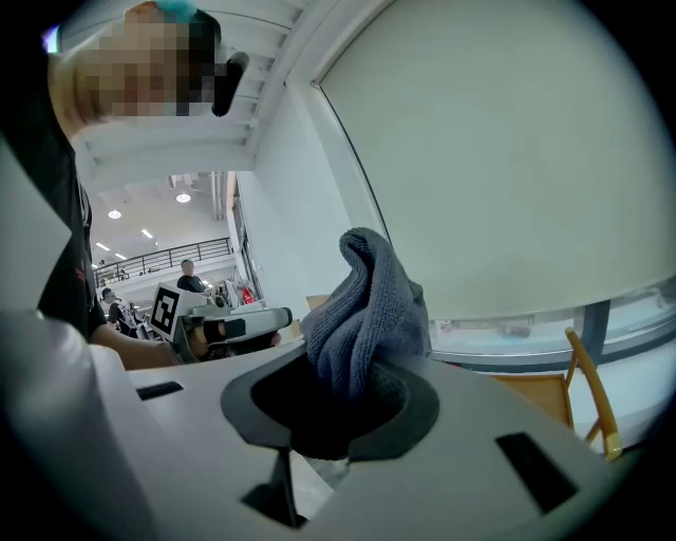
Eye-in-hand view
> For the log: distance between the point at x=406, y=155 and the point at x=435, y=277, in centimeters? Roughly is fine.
It comes to 60 centimeters.
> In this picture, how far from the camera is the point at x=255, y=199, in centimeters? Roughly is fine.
Roughly 193 centimeters from the viewpoint.
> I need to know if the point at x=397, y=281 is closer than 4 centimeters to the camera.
nope
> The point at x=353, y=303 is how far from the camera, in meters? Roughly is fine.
The point at x=353, y=303 sits about 0.09 meters away.
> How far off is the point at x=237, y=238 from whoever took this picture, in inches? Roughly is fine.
Roughly 222 inches.
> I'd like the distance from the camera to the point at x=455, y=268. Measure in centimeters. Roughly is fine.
Roughly 59 centimeters.
